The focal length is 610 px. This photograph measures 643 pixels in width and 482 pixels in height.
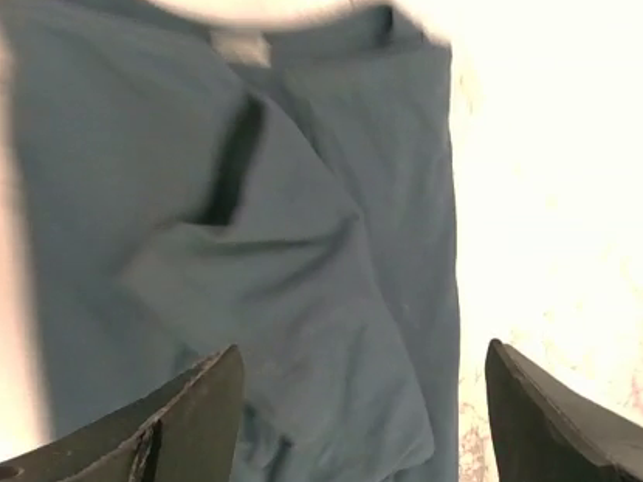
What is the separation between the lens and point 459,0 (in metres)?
0.382

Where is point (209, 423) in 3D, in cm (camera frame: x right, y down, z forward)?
(-2.2, 3.6, 11.8)

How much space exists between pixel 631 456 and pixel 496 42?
0.358 m

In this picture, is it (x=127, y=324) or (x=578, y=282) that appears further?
(x=578, y=282)

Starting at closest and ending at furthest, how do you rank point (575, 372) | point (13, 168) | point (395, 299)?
point (13, 168)
point (395, 299)
point (575, 372)

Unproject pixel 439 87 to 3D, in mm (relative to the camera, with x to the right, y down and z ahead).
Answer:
(72, -93, 373)

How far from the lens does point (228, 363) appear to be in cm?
13.6

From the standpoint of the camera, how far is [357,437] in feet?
1.069

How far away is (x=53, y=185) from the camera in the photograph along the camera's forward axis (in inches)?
11.80

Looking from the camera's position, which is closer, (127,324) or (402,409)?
(127,324)

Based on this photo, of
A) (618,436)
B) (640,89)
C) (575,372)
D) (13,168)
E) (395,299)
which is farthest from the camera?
(640,89)

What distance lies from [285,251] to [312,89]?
3.78 inches

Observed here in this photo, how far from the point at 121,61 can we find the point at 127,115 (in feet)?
0.085

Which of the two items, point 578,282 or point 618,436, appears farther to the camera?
point 578,282

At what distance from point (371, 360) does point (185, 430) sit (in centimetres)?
23.4

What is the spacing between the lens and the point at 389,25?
1.192ft

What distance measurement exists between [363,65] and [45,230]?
19.1 cm

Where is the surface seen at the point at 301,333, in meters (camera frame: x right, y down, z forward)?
(-0.010, 0.048, 0.314)

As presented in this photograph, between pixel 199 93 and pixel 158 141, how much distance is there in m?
0.032

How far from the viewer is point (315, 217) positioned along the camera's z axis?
0.324m

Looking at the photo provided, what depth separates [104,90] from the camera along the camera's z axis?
0.309m

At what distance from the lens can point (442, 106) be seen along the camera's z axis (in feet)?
1.223

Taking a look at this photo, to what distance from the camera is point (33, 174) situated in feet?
0.975
